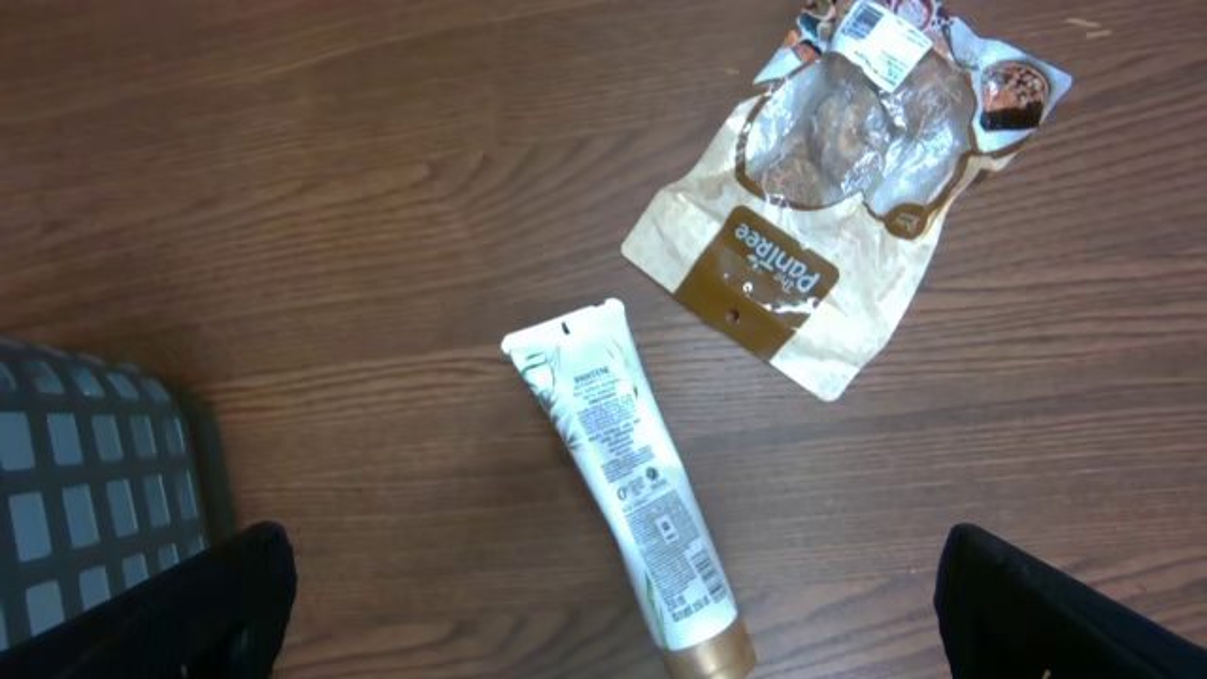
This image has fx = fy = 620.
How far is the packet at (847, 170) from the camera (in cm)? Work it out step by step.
True size: about 13.7 cm
Edges: (750, 100), (938, 235)
Size in pixels = sqrt((938 - 750)^2 + (235 - 100)^2) = 231 px
Depth = focal length * true size / size in pixels = 620 * 13.7 / 231 = 36.8 cm
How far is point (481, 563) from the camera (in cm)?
36.9
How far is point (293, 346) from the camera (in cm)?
39.2
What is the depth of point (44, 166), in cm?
42.1
